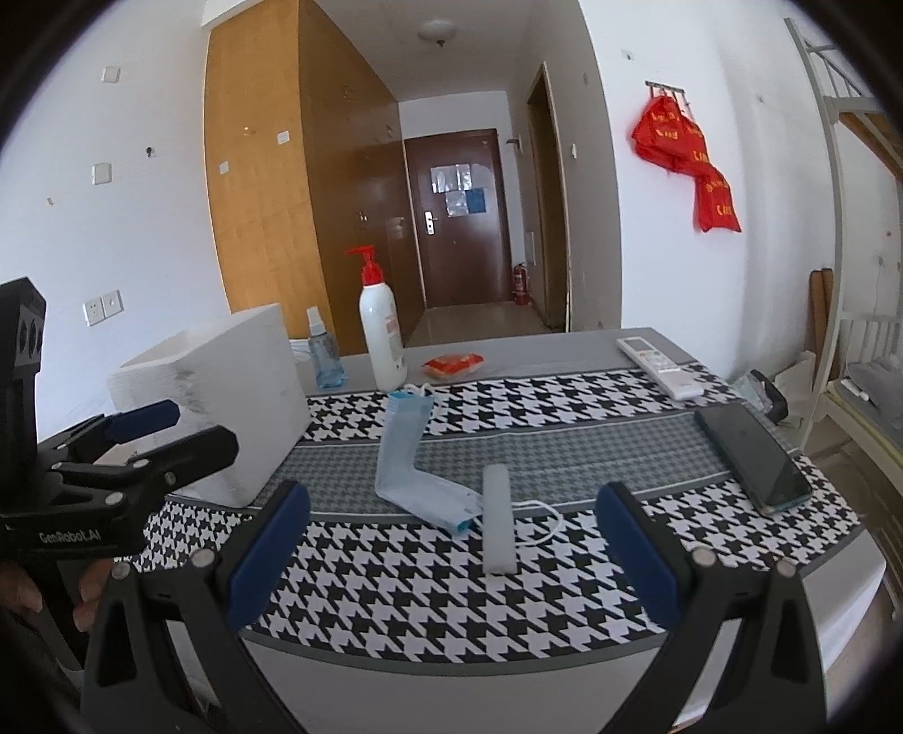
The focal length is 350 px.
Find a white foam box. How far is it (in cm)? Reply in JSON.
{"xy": [230, 373], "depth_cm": 27.9}
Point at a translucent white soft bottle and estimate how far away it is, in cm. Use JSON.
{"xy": [377, 301], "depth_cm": 43.3}
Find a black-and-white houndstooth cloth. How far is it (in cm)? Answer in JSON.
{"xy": [390, 594], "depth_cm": 20.3}
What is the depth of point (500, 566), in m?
0.208
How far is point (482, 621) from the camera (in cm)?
17.8
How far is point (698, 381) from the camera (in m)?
0.390
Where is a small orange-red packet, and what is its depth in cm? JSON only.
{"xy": [450, 365], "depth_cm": 48.3}
